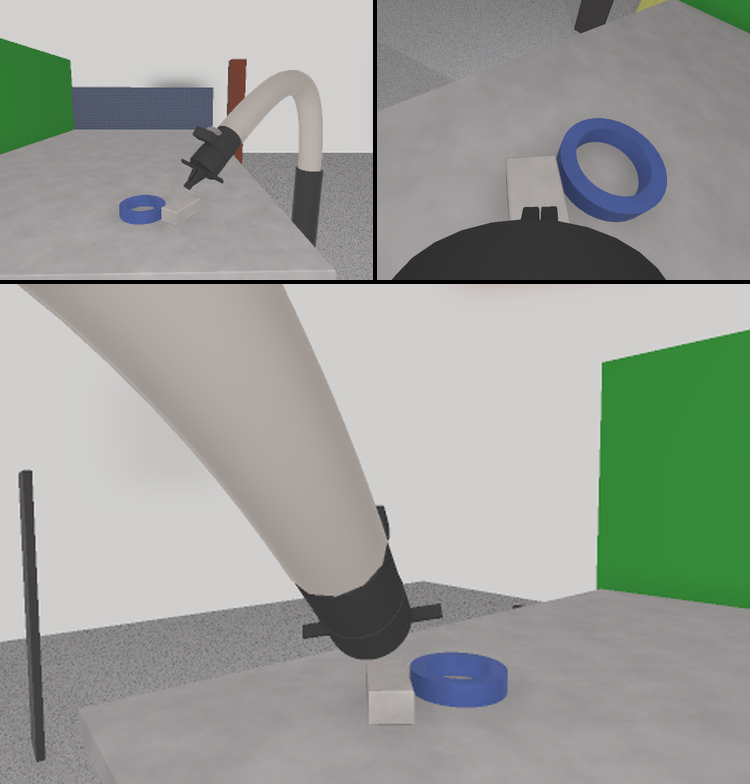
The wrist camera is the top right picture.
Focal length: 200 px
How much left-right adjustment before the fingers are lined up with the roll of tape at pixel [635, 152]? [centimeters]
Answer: From here, 9.9 cm to the right.
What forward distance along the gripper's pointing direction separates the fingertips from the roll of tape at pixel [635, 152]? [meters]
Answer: Roughly 0.111 m ahead of the tips.
